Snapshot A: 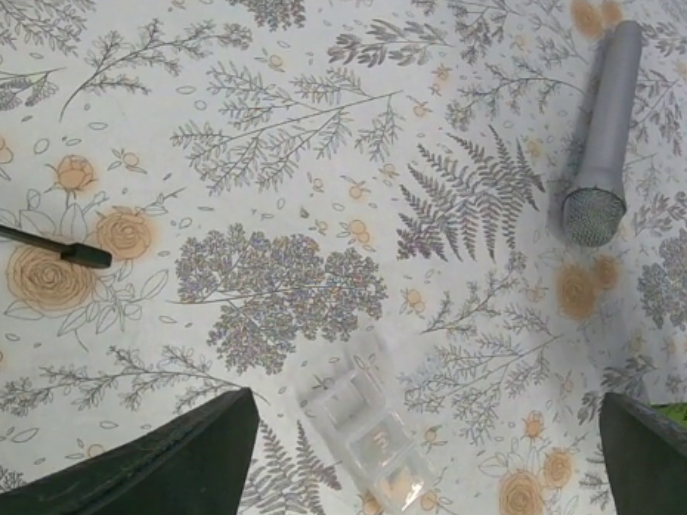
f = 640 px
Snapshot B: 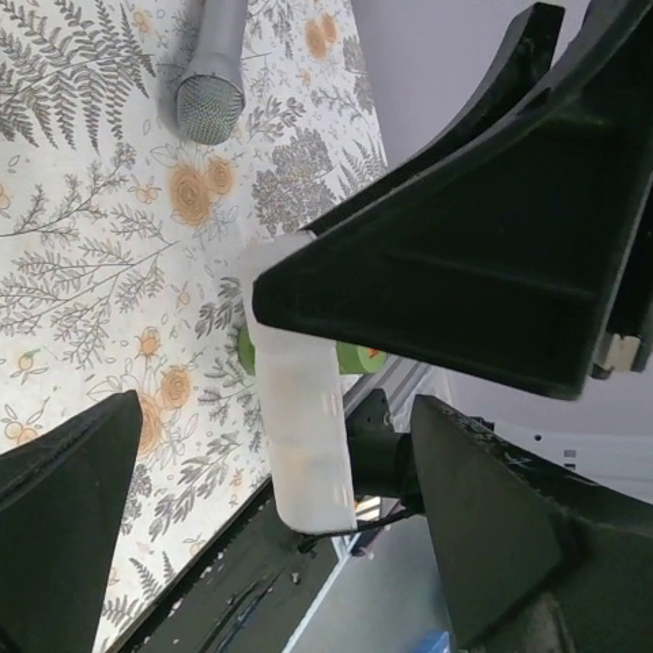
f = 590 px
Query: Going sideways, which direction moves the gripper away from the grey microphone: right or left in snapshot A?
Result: Left
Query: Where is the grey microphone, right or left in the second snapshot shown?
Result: Left
